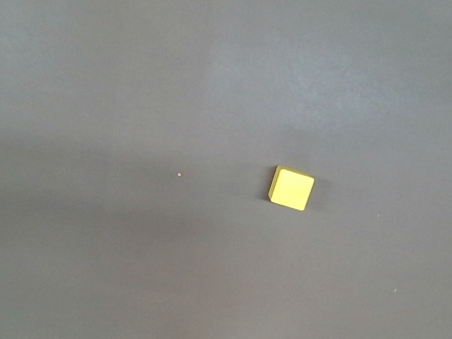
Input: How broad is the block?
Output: The width of the block is 58 mm.
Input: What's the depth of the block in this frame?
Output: In camera coordinates, the block has a depth of 575 mm.
